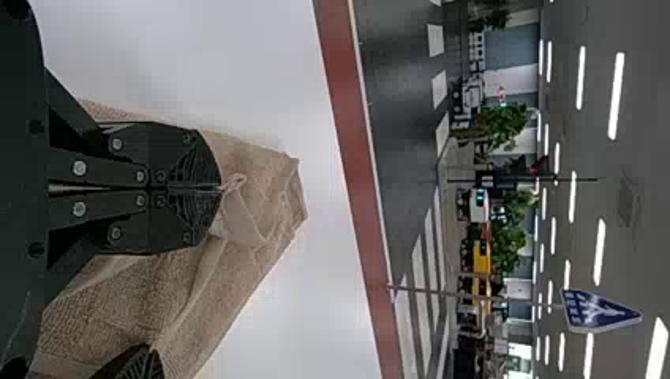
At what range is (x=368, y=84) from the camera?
10.440 feet

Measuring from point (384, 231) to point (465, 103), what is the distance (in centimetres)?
642.2

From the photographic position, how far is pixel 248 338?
0.357 m

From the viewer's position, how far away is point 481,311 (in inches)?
303.33

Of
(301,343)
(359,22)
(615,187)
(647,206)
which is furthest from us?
(615,187)

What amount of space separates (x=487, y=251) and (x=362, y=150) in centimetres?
705.9

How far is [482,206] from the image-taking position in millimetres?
8076

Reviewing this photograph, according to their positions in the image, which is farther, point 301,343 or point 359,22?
point 359,22

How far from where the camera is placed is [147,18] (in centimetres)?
26.0

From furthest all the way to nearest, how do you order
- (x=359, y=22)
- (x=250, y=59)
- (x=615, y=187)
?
(x=615, y=187), (x=359, y=22), (x=250, y=59)

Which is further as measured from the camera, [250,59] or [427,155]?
[427,155]

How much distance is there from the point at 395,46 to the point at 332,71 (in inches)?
75.47

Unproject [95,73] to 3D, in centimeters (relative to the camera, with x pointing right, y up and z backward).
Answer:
(-16.0, 7.7, -22.6)

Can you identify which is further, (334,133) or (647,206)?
(647,206)

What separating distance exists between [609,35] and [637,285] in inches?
151.30

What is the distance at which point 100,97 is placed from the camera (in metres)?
0.229

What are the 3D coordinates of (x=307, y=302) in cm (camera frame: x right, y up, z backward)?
(-3.8, -15.4, -46.1)

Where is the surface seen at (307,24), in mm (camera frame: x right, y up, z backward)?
(-38, 221, -461)

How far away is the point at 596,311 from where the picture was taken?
104.51 inches

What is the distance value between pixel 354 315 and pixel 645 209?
16.757ft

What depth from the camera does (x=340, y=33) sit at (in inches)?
102.81

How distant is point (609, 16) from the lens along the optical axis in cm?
537.3

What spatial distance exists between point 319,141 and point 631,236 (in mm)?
5704
